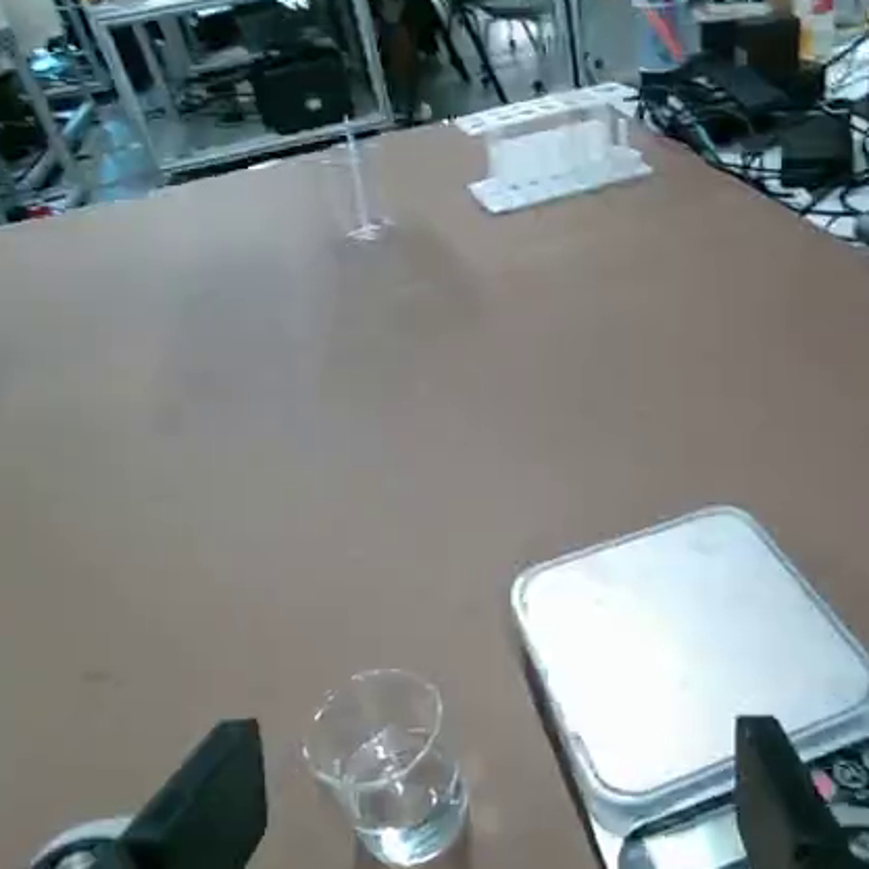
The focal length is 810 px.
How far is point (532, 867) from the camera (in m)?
0.348
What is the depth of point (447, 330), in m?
0.761
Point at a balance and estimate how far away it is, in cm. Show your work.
Pixel: (676, 628)
Opposite edges: (571, 770), (867, 658)
Span in pixels = sqrt((867 - 571)^2 + (770 - 658)^2) = 316 px
Actual span ≈ 14.6 cm
Distance = focal length * actual span / span in pixels = 810 * 14.6 / 316 = 37.4 cm
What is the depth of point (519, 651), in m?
0.444
